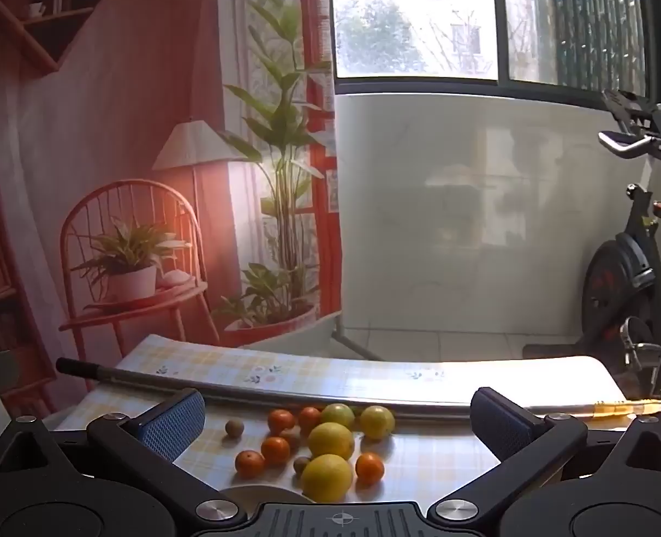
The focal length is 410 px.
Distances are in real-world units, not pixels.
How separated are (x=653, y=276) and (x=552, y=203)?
1.907 ft

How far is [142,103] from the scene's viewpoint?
0.925 metres

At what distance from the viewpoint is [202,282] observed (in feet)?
3.865

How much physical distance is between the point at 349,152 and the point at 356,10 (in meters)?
0.611

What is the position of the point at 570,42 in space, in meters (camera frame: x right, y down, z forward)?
(1.006, -0.988, 1.318)

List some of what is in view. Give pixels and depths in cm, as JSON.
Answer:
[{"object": "long metal rod", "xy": [298, 400], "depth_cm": 57.8}, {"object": "small oranges", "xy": [275, 449], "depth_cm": 47.9}, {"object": "worktop", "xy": [432, 460], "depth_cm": 47.4}, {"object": "black exercise bike", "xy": [624, 285], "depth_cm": 103.6}]

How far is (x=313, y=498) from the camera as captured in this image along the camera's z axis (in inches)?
16.10

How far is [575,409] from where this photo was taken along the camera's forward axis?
49.3cm

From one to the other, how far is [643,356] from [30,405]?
1622 mm

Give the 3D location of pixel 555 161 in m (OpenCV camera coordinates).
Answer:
(0.851, -0.422, 1.348)

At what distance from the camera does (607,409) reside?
47.8 centimetres

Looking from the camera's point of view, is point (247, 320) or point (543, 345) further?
point (543, 345)

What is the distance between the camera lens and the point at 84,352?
100.3 centimetres

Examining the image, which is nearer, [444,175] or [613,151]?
[613,151]

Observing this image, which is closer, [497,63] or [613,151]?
[613,151]

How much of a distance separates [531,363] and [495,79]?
1226mm

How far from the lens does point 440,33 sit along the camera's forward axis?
1381 millimetres

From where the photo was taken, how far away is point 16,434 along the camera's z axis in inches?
2.63
